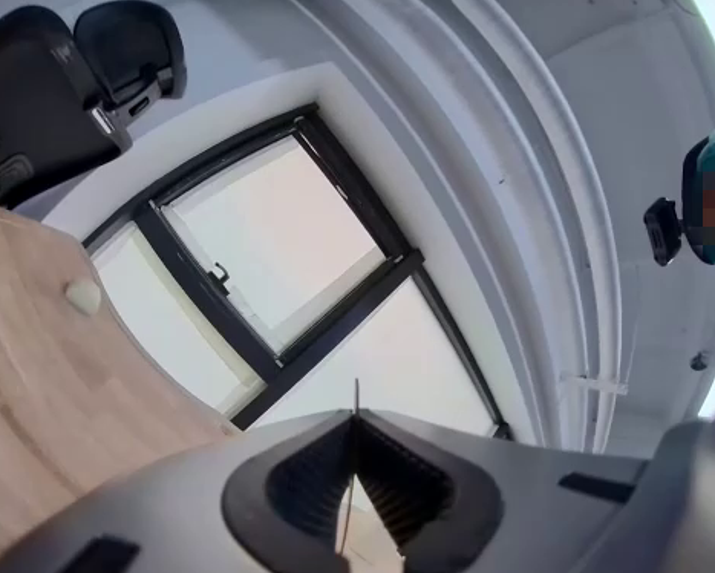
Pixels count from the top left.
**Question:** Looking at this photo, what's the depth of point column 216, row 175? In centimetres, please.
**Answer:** Point column 216, row 175 sits about 79.2 cm away.

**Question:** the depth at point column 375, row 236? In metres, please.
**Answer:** It's about 1.053 m away.

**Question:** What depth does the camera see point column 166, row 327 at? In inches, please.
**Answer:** 27.4 in from the camera.

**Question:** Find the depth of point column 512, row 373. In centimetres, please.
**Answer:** I'd estimate 112.8 cm.

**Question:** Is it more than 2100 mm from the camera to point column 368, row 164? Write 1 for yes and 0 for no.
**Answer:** 0

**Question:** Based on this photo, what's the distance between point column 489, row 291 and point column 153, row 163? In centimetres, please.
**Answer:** It's about 141.7 cm.

